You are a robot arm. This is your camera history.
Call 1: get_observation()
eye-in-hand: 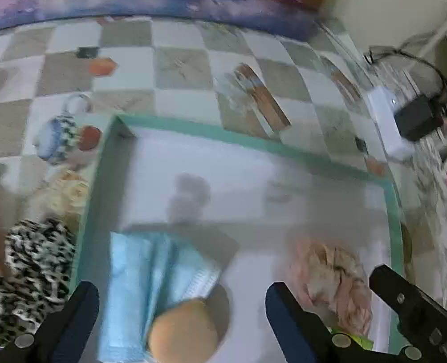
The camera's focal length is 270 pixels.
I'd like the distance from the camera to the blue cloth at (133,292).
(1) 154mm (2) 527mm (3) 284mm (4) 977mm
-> (1)
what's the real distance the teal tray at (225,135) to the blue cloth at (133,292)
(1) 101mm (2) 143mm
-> (2)
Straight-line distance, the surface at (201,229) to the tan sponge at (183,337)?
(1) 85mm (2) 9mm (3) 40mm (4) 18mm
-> (1)
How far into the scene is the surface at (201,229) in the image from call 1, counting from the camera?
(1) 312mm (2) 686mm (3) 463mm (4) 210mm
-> (4)
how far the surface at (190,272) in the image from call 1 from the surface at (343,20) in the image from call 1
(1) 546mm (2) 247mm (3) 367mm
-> (1)
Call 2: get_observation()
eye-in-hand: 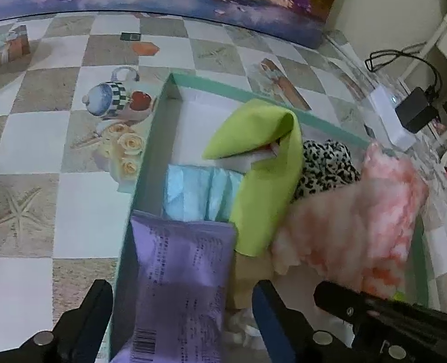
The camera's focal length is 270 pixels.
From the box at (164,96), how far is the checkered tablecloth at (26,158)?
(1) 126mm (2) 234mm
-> (1)
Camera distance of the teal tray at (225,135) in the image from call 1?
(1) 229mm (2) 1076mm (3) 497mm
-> (1)
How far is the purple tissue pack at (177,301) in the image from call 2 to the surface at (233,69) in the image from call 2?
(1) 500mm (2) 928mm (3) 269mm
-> (3)
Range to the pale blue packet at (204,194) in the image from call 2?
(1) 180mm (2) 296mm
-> (1)
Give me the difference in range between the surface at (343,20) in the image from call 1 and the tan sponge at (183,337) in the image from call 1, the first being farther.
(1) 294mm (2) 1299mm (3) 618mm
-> (1)
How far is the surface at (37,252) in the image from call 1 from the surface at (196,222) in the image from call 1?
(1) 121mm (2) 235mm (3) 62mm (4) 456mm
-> (1)
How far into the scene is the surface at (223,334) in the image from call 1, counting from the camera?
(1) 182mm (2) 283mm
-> (1)
